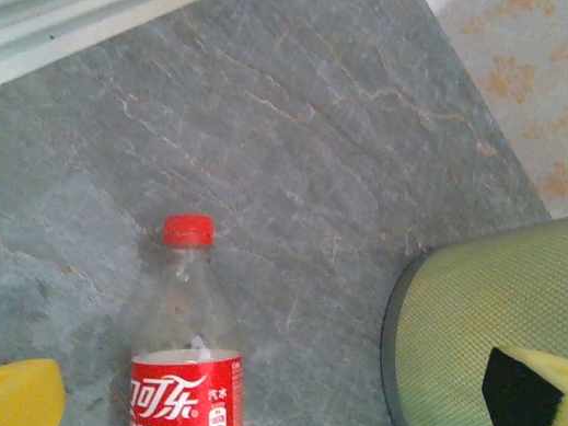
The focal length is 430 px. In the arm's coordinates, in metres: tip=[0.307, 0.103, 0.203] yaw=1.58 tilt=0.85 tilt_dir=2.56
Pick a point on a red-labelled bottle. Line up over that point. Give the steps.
Red-labelled bottle: pixel (187, 384)
Where the gripper would land: (100, 332)
Offset right in the image ≈ 0.033 m
Offset up in the image ≈ -0.024 m
Image right, in the arm's axes = (cos(yaw), sin(yaw)) = (cos(1.58), sin(1.58)) = (-0.009, 1.000)
Image up, in the arm's axes = (-sin(yaw), cos(yaw)) = (-1.000, -0.009)
Move = offset right × image right + offset up × image up = 0.033 × (-0.009, 1.000) + (-0.024) × (-1.000, -0.009) = (0.024, 0.033) m
Target = tip + move = (0.307, 0.103) + (0.024, 0.033) = (0.331, 0.136) m
Length of the move = √(0.024² + 0.033²) = 0.041 m
Already lined up (within 0.02 m)? 0.041 ≥ 0.02, so no
